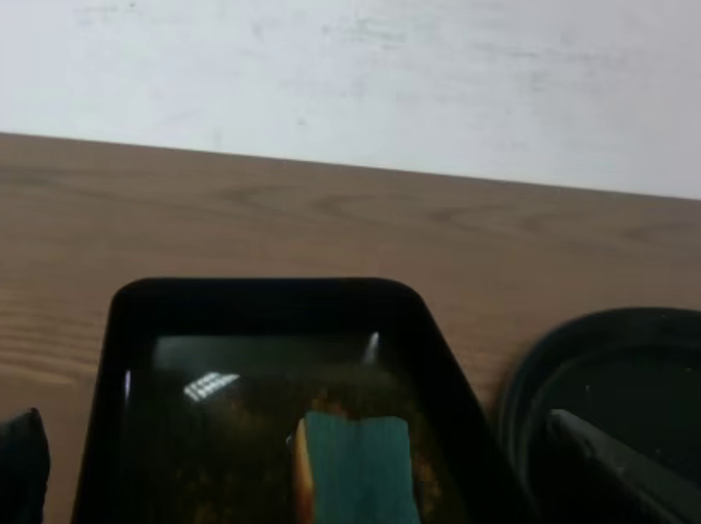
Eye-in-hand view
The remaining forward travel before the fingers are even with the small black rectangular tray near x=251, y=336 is 22.2 centimetres.
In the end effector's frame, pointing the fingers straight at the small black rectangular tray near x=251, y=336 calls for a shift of 2.6 centimetres to the left and 13.8 centimetres down.
